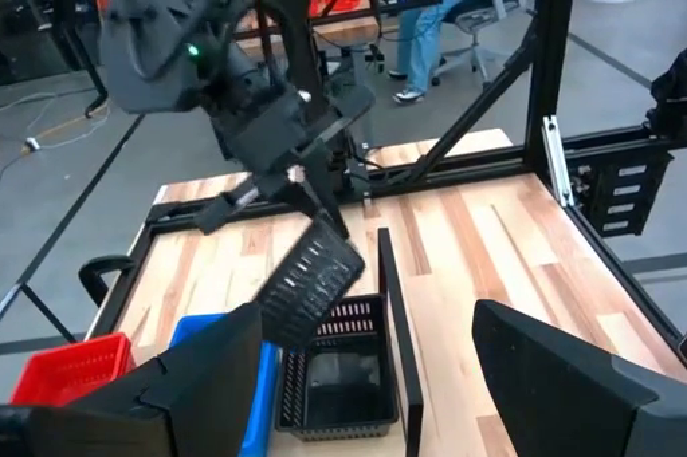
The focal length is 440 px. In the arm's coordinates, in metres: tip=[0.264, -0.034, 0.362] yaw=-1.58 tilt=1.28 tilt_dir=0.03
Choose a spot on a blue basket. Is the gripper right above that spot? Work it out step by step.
Blue basket: at (258, 434)
Where the gripper would land: below the picture
Gap right in the picture ≈ -0.117 m
Gap up in the picture ≈ 0.137 m
Picture right, in the arm's axes = (cos(yaw), sin(yaw)) = (cos(-1.58), sin(-1.58)) = (-0.009, -1.000)
Picture up, in the arm's axes = (-sin(yaw), cos(yaw)) = (1.000, -0.009)
Move = gap right · picture right + gap up · picture up = -0.117 · (-0.009, -1.000) + 0.137 · (1.000, -0.009) = (0.138, 0.116) m
New position = tip + move = (0.264, -0.034) + (0.138, 0.116) = (0.402, 0.082) m
Length of the move = √(0.138² + 0.116²) = 0.180 m
Lined up (within 0.02 m)? 0.180 ≥ 0.02, so no
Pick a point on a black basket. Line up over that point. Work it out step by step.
Black basket: at (344, 408)
Where the gripper would land: below the picture
Gap right in the picture ≈ -0.043 m
Gap up in the picture ≈ 0.190 m
Picture right, in the arm's axes = (cos(yaw), sin(yaw)) = (cos(-1.58), sin(-1.58)) = (-0.009, -1.000)
Picture up, in the arm's axes = (-sin(yaw), cos(yaw)) = (1.000, -0.009)
Move = gap right · picture right + gap up · picture up = -0.043 · (-0.009, -1.000) + 0.190 · (1.000, -0.009) = (0.190, 0.041) m
New position = tip + move = (0.264, -0.034) + (0.190, 0.041) = (0.454, 0.007) m
Length of the move = √(0.190² + 0.041²) = 0.194 m
Lined up before moving (within 0.02 m)? 0.194 ≥ 0.02, so no
